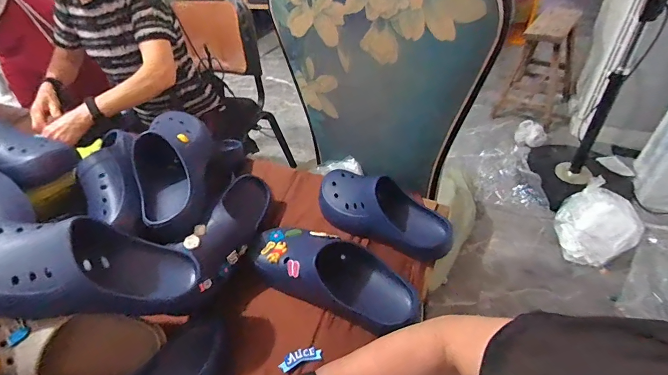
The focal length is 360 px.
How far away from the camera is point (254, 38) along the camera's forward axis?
132.4cm

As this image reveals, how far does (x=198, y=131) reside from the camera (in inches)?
27.31

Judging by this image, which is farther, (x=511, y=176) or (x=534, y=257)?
(x=511, y=176)

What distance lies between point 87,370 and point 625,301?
1.32 m

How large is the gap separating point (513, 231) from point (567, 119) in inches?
27.90

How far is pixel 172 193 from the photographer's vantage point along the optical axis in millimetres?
608

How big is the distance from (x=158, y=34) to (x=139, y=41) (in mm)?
54

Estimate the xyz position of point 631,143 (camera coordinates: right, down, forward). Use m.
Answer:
(1.271, -0.190, 1.547)

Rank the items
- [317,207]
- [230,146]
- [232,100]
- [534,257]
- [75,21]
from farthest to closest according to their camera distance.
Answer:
[232,100]
[534,257]
[75,21]
[230,146]
[317,207]

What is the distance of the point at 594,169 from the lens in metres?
1.38

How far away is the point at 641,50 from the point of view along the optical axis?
1020 millimetres

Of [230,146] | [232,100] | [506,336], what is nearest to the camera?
[506,336]

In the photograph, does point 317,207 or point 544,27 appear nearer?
point 317,207

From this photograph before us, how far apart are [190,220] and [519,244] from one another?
1117 mm

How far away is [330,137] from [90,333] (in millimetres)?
568

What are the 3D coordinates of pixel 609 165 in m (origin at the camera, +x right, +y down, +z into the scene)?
(1.065, -0.084, 1.400)

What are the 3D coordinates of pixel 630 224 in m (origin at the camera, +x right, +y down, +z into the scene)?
(0.915, 0.114, 1.118)

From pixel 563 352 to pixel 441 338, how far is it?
0.15 metres

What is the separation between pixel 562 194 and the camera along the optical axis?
1.40 metres

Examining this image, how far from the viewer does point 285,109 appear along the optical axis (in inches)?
75.97

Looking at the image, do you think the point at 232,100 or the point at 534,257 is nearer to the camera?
the point at 534,257

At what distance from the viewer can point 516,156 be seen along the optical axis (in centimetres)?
144.2

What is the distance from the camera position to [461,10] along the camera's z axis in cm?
53.1
